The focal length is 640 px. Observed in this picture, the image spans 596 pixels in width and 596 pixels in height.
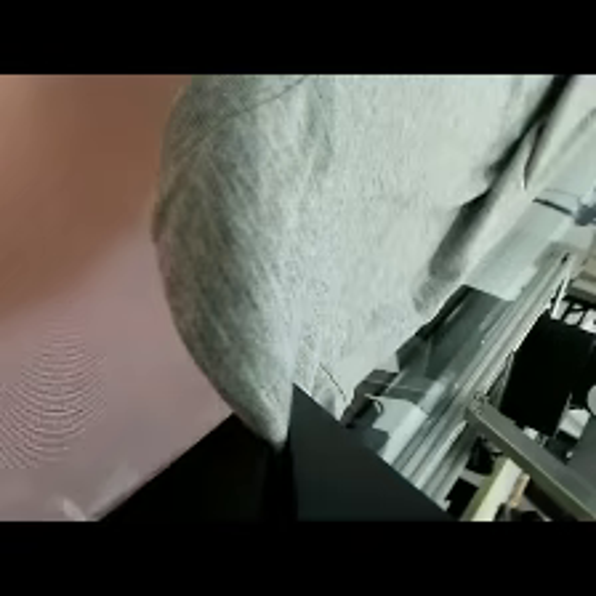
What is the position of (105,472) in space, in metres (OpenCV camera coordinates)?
(-0.057, 0.054, 0.212)

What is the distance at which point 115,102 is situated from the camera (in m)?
0.156

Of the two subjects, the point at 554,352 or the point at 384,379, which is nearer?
the point at 384,379

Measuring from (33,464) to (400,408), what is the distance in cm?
38.5

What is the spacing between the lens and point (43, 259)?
0.515ft

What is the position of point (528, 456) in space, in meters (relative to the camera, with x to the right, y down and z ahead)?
(0.238, 0.141, 0.608)

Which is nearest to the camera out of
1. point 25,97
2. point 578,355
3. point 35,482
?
point 25,97

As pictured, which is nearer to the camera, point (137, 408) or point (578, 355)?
point (137, 408)

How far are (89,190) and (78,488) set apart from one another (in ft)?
0.324

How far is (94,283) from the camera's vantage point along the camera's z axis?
0.174 m

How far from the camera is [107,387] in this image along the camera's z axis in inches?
7.70

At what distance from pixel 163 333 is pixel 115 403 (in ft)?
0.087

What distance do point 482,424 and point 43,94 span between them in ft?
1.937

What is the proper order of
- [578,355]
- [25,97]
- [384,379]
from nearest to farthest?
[25,97]
[384,379]
[578,355]

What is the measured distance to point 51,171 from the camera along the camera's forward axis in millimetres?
149

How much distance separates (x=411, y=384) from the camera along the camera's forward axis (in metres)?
0.540

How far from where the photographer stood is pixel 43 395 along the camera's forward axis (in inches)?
6.91

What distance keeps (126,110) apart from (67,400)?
0.083 m

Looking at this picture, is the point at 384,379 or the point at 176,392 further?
the point at 384,379

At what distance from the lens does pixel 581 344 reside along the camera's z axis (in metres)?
0.738

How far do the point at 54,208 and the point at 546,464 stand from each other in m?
0.574

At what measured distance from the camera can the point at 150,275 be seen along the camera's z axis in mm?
191

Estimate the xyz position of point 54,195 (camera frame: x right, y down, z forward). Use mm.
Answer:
(-53, -27, 152)
